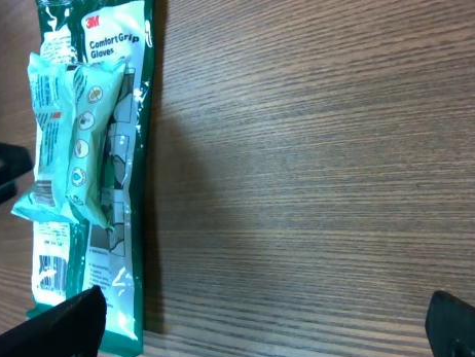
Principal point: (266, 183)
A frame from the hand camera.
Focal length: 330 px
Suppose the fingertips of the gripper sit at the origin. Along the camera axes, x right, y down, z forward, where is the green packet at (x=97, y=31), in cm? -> [-12.6, -14.9, 15.2]
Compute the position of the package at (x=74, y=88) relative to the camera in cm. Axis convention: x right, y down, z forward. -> [-13.3, -6.6, 23.0]
